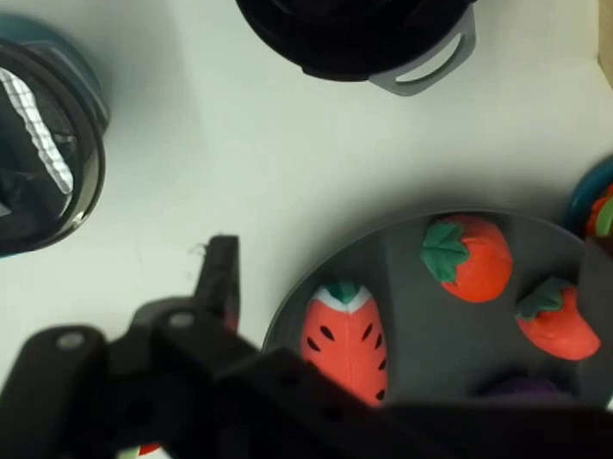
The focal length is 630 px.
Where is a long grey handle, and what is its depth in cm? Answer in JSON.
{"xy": [410, 87], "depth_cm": 30.1}
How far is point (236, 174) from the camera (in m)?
0.397
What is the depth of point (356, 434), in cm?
8.0
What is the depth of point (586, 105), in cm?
39.1
